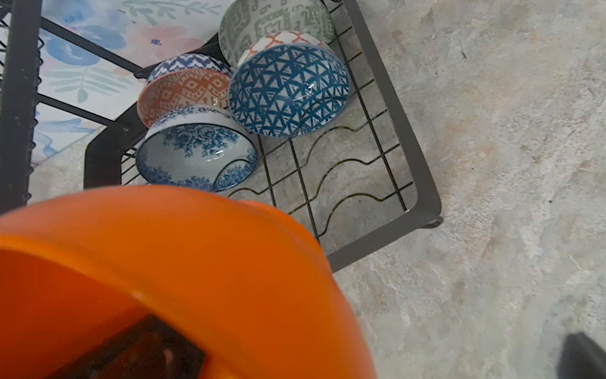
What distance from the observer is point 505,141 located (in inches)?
13.03

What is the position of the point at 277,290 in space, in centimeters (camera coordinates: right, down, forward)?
(-0.4, 1.8, 8.7)

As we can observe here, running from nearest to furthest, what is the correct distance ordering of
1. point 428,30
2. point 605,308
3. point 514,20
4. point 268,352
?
point 268,352 → point 605,308 → point 514,20 → point 428,30

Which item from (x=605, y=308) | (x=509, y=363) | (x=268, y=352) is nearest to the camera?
(x=268, y=352)

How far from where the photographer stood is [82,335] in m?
0.143

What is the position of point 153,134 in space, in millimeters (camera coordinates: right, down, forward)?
(-139, -52, 420)

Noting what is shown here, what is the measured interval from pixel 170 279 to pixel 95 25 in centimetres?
57.4

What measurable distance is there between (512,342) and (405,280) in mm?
94

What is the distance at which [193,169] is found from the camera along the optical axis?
510mm

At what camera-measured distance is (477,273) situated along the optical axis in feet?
1.084

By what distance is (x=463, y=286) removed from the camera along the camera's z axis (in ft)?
1.102

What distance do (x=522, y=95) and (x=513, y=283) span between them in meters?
0.145

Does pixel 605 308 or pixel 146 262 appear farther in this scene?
pixel 605 308

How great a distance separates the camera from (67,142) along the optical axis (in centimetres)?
80.9

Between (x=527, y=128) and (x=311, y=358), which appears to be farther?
(x=527, y=128)

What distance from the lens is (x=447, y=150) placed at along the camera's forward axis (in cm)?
36.2

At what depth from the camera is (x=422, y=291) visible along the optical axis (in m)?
0.356

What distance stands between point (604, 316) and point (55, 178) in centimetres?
82.4

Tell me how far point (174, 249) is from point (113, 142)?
0.587 m

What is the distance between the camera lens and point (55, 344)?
0.140 metres

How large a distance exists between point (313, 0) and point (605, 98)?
0.891ft

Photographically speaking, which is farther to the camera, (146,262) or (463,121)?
(463,121)

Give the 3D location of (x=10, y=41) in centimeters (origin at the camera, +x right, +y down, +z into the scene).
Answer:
(-20.8, -10.3, 32.3)
